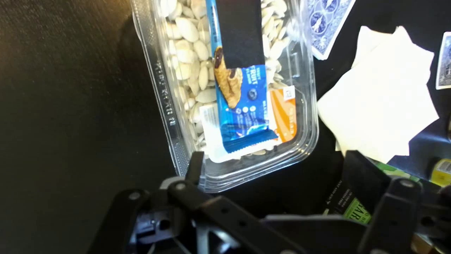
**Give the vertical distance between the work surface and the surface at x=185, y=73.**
approximately 0.039 m

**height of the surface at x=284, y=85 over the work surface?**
approximately 0.065 m

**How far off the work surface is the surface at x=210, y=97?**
approximately 0.042 m

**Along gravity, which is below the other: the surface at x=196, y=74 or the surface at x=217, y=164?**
the surface at x=196, y=74

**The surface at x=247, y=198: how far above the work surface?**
approximately 0.000 m

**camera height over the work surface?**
approximately 0.261 m

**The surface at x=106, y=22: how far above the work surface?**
approximately 0.000 m

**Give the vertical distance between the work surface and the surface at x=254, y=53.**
approximately 0.078 m

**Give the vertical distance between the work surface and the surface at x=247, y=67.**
approximately 0.078 m

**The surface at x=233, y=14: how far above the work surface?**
approximately 0.077 m

